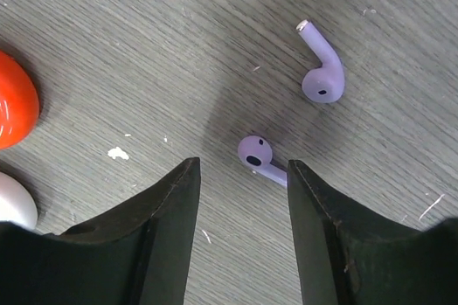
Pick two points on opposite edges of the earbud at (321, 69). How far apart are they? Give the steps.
Real span ≈ 2.8 cm
Edge pixels: (318, 30), (325, 102)
Apparent span = sqrt((325 - 318)^2 + (102 - 30)^2) = 72 px
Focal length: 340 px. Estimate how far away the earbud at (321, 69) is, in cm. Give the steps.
Distance from the camera = focal length * real span / apparent span = 340 * 2.8 / 72 = 13.2 cm
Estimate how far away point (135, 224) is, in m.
0.078
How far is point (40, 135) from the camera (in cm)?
17.0
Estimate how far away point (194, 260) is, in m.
0.196
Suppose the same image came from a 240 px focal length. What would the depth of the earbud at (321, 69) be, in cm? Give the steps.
Distance from the camera = focal length * real span / apparent span = 240 * 2.8 / 72 = 9.3 cm
